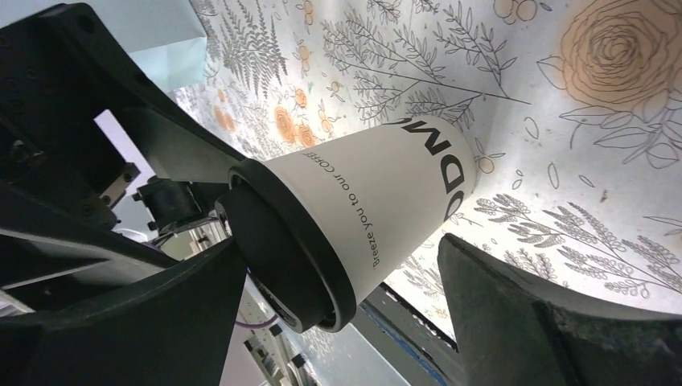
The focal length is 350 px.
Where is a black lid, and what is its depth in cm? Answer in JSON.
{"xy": [301, 281], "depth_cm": 12.7}
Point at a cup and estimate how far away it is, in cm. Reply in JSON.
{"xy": [356, 196], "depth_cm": 14.0}
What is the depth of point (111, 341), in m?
0.063
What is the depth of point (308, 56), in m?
0.278
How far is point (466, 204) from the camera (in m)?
0.212
